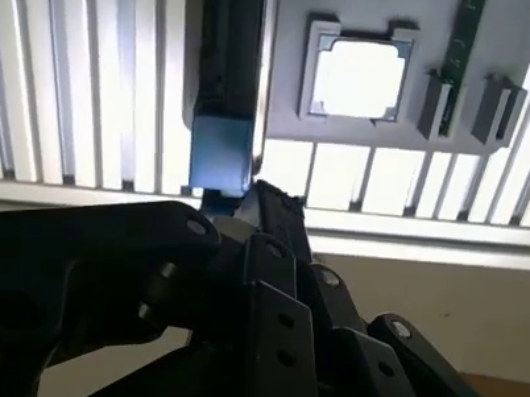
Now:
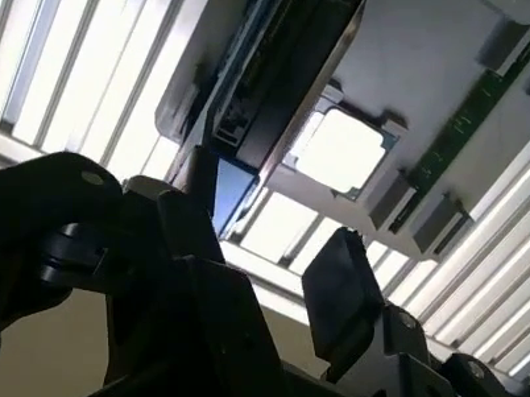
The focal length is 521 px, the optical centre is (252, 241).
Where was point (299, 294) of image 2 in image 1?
[379, 233]
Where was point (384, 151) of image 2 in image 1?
[403, 60]
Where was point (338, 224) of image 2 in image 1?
[392, 150]
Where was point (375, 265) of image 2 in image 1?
[445, 177]
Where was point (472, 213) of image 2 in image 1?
[525, 83]
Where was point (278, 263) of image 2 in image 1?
[349, 209]
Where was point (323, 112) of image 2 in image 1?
[329, 49]
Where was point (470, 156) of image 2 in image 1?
[497, 27]
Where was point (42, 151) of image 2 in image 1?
[105, 188]
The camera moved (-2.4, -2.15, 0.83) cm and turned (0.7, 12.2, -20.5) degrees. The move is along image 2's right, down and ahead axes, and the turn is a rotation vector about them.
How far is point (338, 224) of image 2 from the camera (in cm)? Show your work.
Match in image 1: (392, 150)
Lens distortion: small
With the camera's turn undone = (392, 150) rotated by (-0.7, -12.2, 20.5) degrees = (301, 193)
Shift in x = 301 - 338 = -37 px
Pixels from centre = 301 - 252 = 49 px
Depth = (focal length * move right - pixels from centre * move ahead) / shift = (521 * (-2.4) - 49 * 0.83) / (-37) = (-1250.4 - 40.67) / (-37) = -1291.07 / (-37) = 34.9 cm
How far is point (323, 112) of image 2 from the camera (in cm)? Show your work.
Match in image 1: (329, 49)
Lens distortion: small
With the camera's turn undone = (329, 49) rotated by (-0.7, -12.2, 20.5) degrees = (279, 79)
Shift in x = 279 - 323 = -44 px
Pixels from centre = 279 - 252 = 27 px
Depth = (focal length * move right - pixels from centre * move ahead) / shift = (521 * (-2.4) - 27 * 0.83) / (-44) = (-1250.4 - 22.41) / (-44) = -1272.81 / (-44) = 28.9 cm
